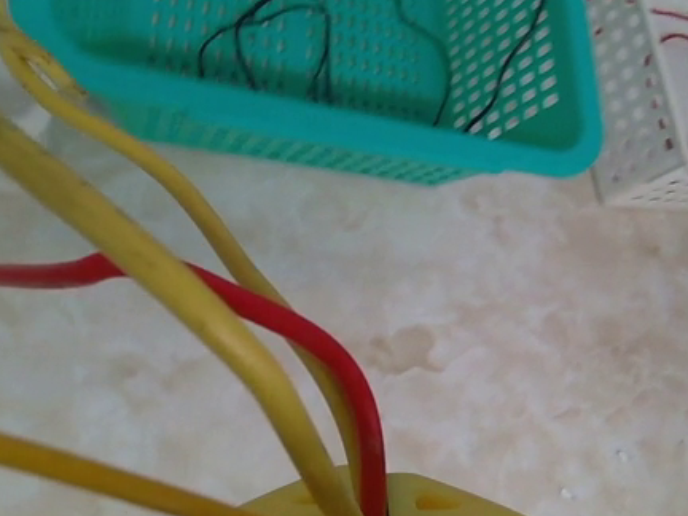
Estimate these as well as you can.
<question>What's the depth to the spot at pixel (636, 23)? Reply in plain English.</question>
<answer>From where the picture was taken, the spot at pixel (636, 23) is about 402 mm away.</answer>
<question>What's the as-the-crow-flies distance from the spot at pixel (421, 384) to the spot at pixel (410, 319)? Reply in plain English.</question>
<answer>A string stretched from the spot at pixel (421, 384) to the spot at pixel (410, 319) would measure 37 mm.</answer>
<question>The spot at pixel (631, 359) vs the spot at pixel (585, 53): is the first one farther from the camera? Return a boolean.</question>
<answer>True</answer>
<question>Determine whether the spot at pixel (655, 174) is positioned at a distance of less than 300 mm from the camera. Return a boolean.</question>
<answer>False</answer>
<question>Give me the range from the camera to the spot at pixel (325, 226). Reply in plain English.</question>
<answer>The photo places the spot at pixel (325, 226) at a depth of 356 mm.</answer>
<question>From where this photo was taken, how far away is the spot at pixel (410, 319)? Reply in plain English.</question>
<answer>Looking through the camera, the spot at pixel (410, 319) is about 357 mm away.</answer>
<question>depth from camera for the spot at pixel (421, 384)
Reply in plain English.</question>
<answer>The distance between the lens and the spot at pixel (421, 384) is 346 mm.</answer>
